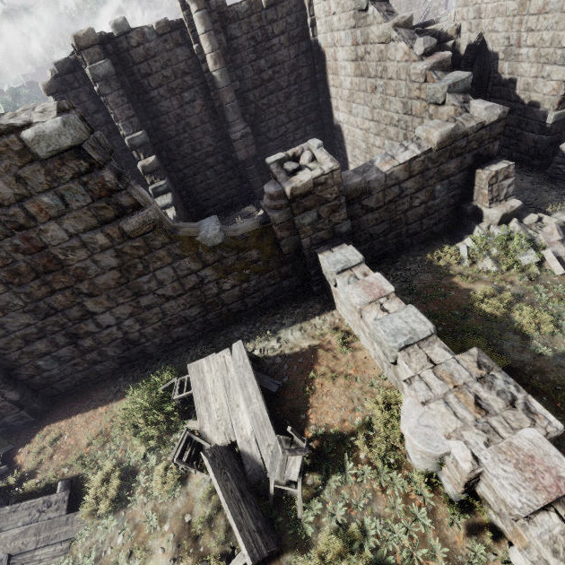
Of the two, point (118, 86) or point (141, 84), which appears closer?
point (118, 86)

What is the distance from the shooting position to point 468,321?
6384mm

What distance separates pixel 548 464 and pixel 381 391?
8.45 ft

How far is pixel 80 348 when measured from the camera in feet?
24.4

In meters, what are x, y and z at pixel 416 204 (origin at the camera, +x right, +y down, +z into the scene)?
(3.74, -2.19, 7.99)

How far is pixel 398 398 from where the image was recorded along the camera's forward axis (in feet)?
17.4

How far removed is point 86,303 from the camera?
6.77m

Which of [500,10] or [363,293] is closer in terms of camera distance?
[363,293]

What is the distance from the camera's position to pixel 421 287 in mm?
7557

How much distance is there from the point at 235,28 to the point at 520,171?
496 inches

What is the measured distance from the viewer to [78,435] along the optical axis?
7.04 m

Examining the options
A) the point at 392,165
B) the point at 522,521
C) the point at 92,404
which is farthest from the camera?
the point at 92,404

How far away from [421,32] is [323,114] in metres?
5.01

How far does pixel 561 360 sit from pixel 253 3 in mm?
15473

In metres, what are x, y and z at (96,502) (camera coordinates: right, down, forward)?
(-3.63, 4.29, 5.61)

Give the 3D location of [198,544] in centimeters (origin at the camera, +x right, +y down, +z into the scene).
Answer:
(-136, 425, 467)

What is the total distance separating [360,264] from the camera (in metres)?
6.44

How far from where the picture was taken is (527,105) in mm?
10210

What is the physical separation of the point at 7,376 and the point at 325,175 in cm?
919

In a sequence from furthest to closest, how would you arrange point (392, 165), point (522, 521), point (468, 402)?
point (392, 165), point (468, 402), point (522, 521)

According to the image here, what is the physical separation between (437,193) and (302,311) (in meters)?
4.99

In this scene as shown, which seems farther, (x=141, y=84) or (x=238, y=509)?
(x=141, y=84)

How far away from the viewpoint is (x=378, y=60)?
9459mm
